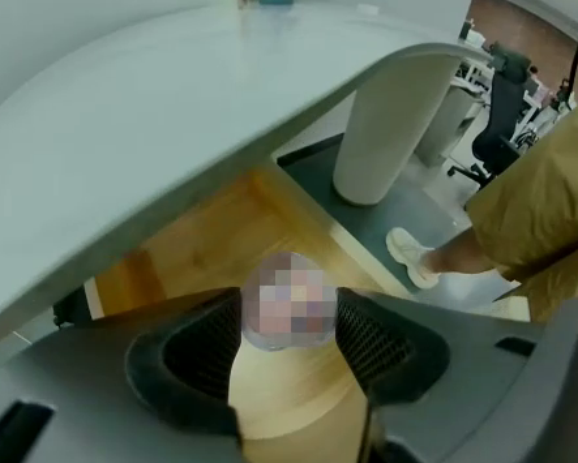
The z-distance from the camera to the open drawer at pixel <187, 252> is 0.243 meters.
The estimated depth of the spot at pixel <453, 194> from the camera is 1.347 meters.
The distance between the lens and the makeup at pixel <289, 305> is 0.102 meters.
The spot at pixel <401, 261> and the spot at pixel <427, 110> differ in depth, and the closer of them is the spot at pixel <427, 110>.
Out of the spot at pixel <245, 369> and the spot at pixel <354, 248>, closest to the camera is the spot at pixel <354, 248>.
